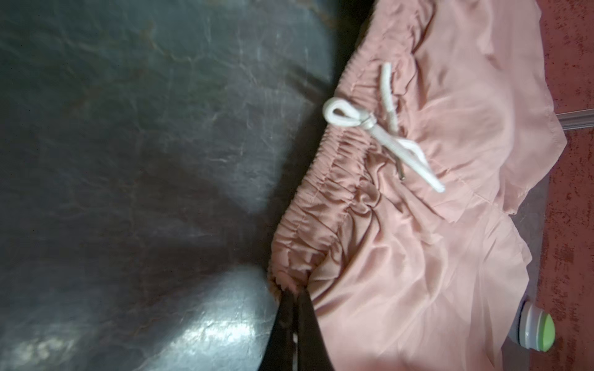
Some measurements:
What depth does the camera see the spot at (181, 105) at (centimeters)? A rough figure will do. Looks like 9 cm.
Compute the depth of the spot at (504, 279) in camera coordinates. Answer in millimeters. The spot at (504, 279) sits about 295 mm away.
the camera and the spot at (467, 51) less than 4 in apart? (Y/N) N.
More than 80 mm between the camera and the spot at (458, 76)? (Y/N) Y.
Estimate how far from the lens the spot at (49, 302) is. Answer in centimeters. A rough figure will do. Approximately 7 cm.
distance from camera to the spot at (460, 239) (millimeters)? The spot at (460, 239) sits about 207 mm away.
